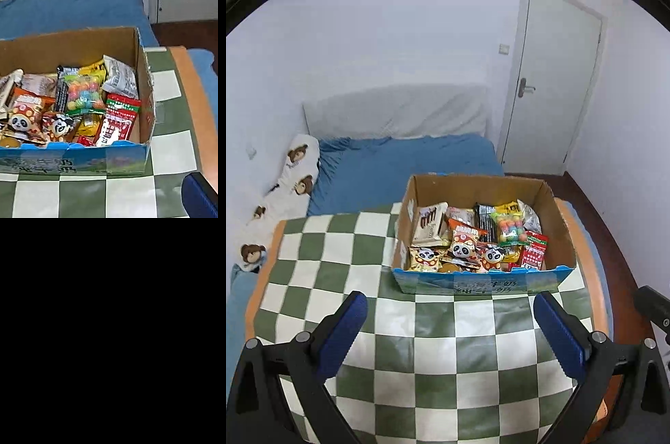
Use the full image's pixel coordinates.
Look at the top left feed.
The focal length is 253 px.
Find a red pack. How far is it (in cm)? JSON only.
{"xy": [120, 119], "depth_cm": 47.5}
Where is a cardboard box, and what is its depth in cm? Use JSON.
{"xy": [51, 162], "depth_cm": 41.1}
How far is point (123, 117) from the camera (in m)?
0.476
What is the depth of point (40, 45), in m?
0.567
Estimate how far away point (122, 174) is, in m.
0.435
